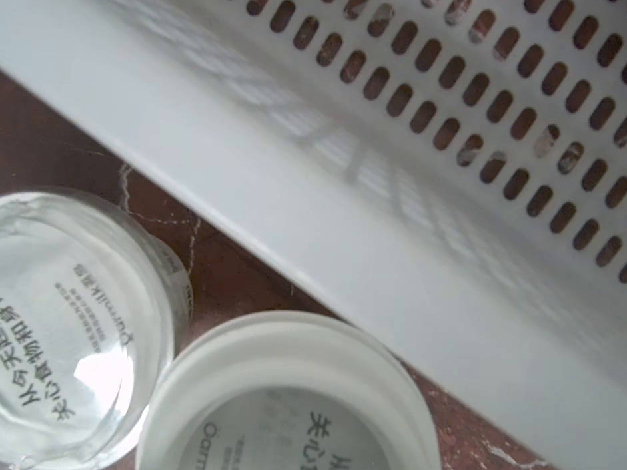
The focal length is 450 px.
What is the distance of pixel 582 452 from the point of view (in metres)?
0.06

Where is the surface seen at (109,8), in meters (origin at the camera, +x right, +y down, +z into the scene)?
(-0.029, -0.030, 0.064)

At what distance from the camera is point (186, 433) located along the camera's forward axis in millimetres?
93

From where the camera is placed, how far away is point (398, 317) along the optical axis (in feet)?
0.21

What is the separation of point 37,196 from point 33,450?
0.209ft

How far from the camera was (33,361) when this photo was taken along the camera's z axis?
0.11 metres

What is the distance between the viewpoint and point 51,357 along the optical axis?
11.2cm

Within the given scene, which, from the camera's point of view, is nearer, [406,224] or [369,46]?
[406,224]

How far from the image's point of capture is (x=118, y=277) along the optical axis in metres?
0.11

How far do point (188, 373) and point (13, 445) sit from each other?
60 millimetres

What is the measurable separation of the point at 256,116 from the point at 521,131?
12.2 centimetres

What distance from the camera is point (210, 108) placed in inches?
2.46

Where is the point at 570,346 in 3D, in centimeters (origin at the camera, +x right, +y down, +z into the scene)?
(3.7, 1.5, 6.7)

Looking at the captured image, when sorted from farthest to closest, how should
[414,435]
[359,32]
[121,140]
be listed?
[359,32]
[414,435]
[121,140]

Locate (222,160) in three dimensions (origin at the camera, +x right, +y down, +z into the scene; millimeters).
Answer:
(-13, -9, 62)

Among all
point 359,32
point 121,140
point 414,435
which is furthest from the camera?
point 359,32

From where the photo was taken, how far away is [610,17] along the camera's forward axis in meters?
0.16

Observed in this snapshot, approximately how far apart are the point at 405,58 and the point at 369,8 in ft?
0.06

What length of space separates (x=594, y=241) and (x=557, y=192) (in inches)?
0.81

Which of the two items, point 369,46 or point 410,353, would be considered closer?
point 410,353

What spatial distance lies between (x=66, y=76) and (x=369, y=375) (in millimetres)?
74

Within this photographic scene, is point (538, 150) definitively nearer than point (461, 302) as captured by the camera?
No

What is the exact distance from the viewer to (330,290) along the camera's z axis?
63mm
